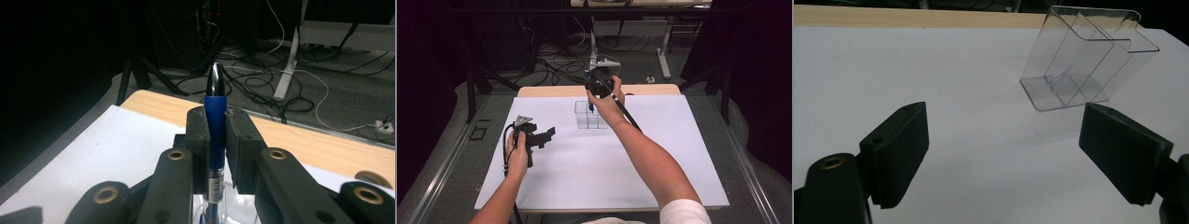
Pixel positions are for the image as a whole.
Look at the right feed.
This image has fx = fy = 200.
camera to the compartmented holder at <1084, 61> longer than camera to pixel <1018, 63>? No.
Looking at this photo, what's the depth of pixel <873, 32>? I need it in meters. About 0.281 meters.
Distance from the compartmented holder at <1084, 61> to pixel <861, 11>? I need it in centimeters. About 36.2 centimeters.
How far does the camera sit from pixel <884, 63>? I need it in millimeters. About 248 millimeters.
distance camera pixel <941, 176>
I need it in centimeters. About 17.8 centimeters.
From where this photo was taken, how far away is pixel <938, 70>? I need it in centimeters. About 25.9 centimeters.
